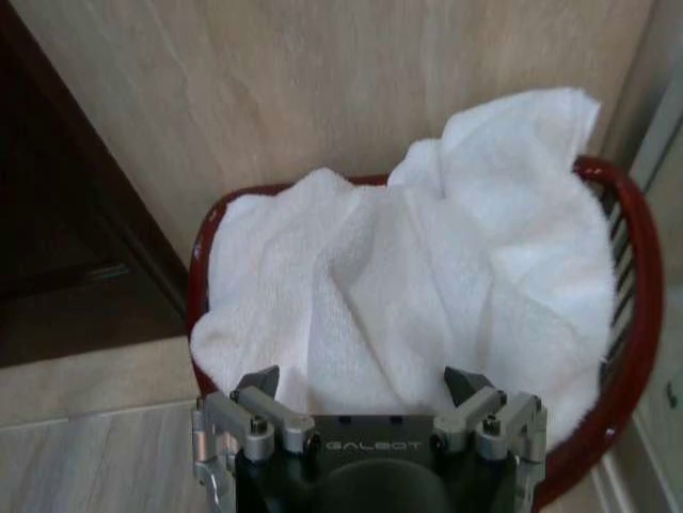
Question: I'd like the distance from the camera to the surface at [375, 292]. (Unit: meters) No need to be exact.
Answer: Looks like 0.26 meters.

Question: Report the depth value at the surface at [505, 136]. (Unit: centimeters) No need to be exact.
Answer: Estimated at 28 centimeters.

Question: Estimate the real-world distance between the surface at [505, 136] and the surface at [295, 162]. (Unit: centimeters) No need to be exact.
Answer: About 20 centimeters.

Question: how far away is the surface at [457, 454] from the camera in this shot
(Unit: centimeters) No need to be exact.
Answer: The camera is 13 centimeters from the surface at [457, 454].

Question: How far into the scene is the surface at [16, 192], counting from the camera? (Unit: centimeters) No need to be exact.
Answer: It's about 50 centimeters away.

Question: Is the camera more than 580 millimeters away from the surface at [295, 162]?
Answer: No

